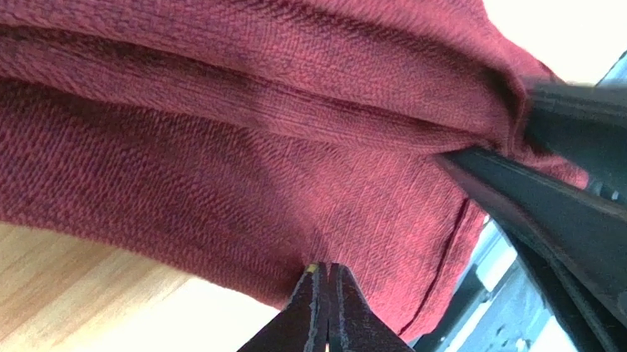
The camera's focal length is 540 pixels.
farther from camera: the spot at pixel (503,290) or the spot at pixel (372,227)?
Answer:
The spot at pixel (503,290).
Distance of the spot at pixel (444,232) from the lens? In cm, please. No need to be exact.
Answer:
19 cm.
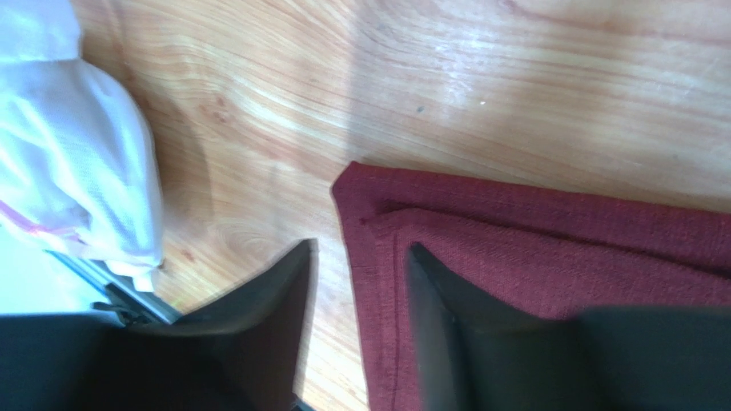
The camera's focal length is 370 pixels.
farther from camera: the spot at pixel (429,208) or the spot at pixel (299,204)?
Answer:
The spot at pixel (299,204).
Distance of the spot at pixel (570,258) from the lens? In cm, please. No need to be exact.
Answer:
14 cm.
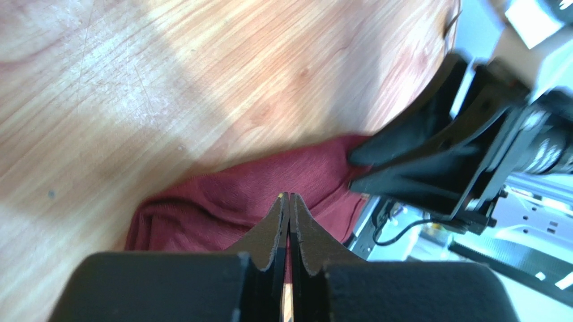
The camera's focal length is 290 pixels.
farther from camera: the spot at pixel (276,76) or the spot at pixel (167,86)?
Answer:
The spot at pixel (276,76).
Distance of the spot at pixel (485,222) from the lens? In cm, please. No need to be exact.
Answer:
41 cm.
